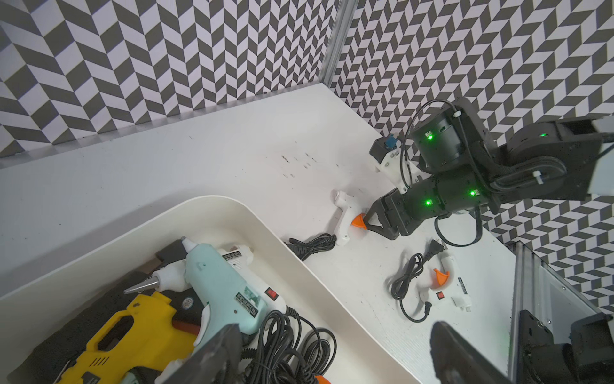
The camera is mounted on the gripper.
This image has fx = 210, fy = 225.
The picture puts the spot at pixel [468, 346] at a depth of 7 cm.
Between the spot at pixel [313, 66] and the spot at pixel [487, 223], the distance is 65 cm.
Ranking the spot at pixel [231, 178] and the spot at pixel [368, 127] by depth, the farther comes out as the spot at pixel [368, 127].
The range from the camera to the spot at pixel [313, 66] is 63 cm.
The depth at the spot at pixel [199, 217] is 25 cm.
